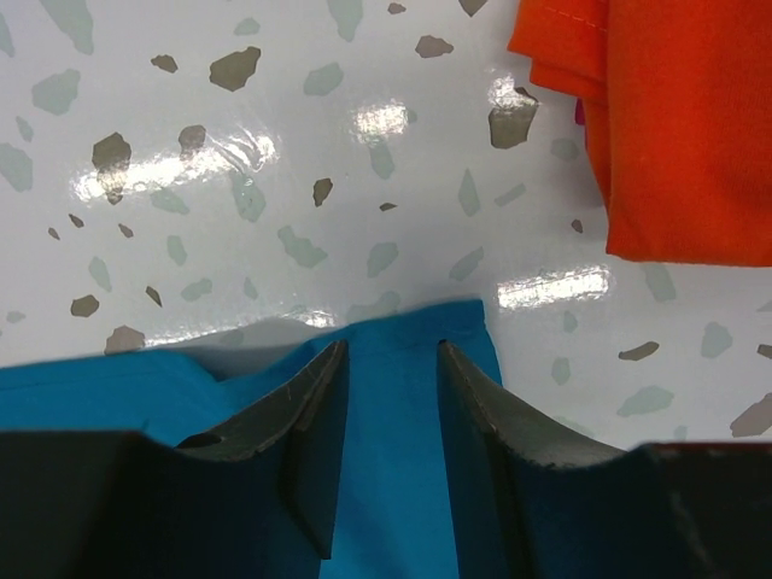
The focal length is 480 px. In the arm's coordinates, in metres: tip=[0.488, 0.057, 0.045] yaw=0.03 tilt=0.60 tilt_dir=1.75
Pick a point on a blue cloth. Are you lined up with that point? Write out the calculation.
Blue cloth: pixel (392, 527)
Where the gripper would land if lowered vertically: (400, 322)
Offset right in the picture ≈ -0.005 m
Offset up in the picture ≈ -0.099 m
Picture right, in the arm's axes = (cos(yaw), sin(yaw)) = (cos(0.03), sin(0.03)) = (1.000, 0.030)
Picture up, in the arm's axes = (-sin(yaw), cos(yaw)) = (-0.030, 1.000)
Move = offset right × picture right + offset up × picture up = -0.005 × (1.000, 0.030) + (-0.099) × (-0.030, 1.000) = (-0.002, -0.099) m
New position = tip + move = (0.488, 0.057) + (-0.002, -0.099) = (0.486, -0.042) m
Length of the move = √((-0.002)² + (-0.099)²) = 0.099 m
Lined up (within 0.02 m)? 0.099 ≥ 0.02, so no
